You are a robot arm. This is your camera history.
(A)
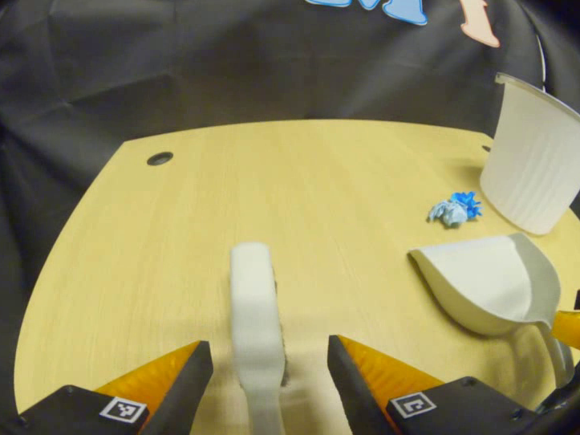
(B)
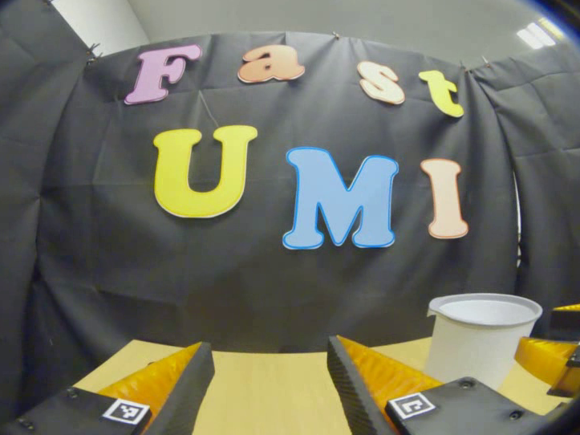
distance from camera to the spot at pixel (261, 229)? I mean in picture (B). 0.588 m.
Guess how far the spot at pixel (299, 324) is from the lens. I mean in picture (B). 0.588 m.
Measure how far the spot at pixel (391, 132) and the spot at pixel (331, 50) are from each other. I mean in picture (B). 0.372 m.
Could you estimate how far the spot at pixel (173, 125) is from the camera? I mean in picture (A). 0.501 m.
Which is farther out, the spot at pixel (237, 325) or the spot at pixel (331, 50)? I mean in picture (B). The spot at pixel (331, 50).
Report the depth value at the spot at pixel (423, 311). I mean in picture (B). 0.633 m.
